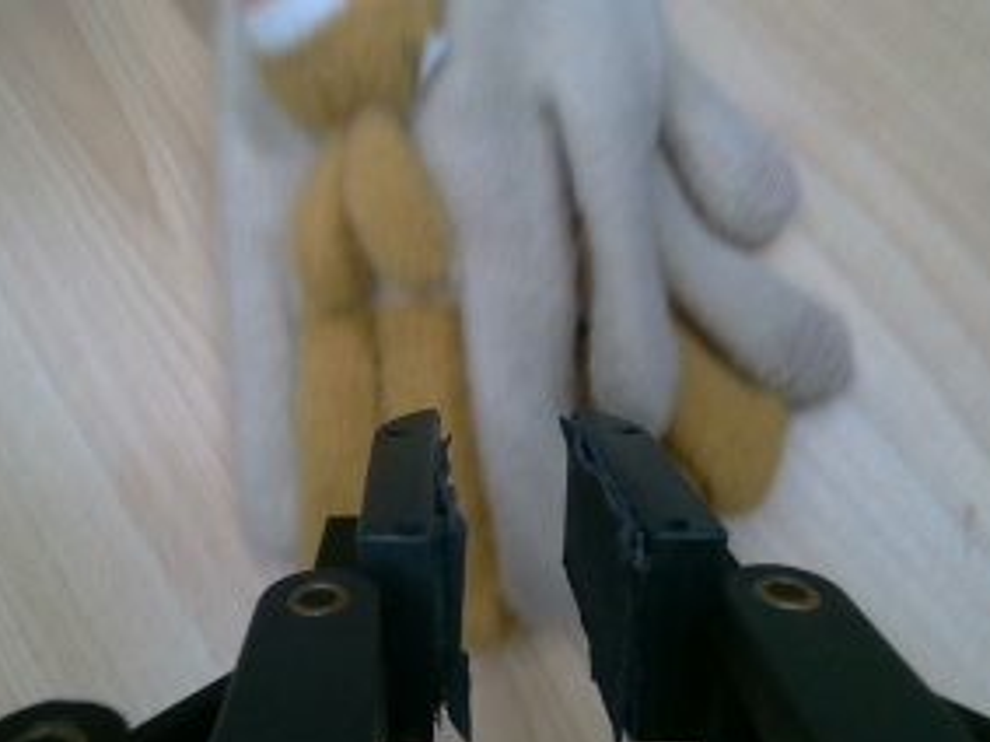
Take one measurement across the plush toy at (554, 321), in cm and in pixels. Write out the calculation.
Real size ≈ 12.1 cm
Edge pixels: (232, 321), (837, 321)
Size in the image = 837 - 232 = 605 px
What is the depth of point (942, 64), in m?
0.169
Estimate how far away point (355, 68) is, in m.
0.127
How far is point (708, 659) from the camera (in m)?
0.074
